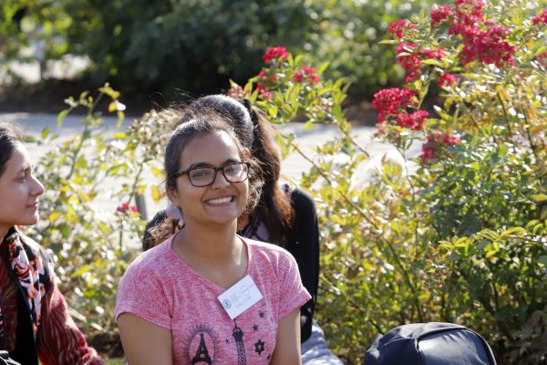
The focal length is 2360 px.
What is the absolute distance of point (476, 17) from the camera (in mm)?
8024

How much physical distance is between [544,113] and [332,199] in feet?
4.02

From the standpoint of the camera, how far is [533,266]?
8.15 meters

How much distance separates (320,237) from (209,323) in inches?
98.0

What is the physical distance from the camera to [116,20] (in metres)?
20.2

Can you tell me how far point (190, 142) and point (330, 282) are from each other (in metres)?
2.31

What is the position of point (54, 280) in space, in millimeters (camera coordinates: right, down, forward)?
(-753, 337, 8076)

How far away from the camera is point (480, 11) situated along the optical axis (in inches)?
319

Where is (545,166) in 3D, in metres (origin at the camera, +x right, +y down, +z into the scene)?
(0.90, -0.05, 7.84)

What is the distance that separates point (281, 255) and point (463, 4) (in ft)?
4.95

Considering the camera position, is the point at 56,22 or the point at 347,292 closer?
the point at 347,292

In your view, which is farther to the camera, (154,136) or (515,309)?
(154,136)

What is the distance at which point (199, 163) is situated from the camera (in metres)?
6.72

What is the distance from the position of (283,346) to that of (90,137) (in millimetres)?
3759

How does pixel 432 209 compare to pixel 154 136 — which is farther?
pixel 154 136

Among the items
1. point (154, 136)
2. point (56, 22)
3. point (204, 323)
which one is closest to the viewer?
point (204, 323)

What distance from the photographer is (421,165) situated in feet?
27.4

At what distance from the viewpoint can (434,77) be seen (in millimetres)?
8629

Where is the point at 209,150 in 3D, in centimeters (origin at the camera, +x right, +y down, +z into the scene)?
(-18, -9, 676)

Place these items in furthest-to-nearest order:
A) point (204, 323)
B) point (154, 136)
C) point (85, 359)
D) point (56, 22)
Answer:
point (56, 22), point (154, 136), point (85, 359), point (204, 323)

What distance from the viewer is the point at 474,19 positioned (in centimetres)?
802

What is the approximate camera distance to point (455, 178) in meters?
7.96

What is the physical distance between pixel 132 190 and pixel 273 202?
2.22 metres
